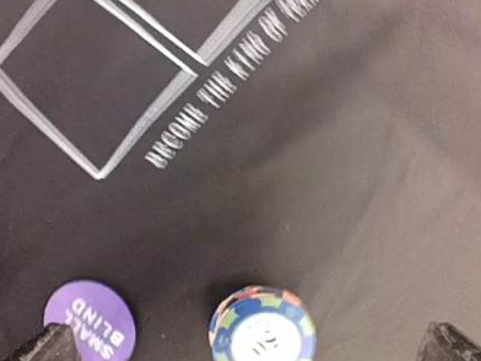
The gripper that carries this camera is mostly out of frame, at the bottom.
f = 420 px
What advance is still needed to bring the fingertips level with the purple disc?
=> 2.6 inches in the pointing direction.
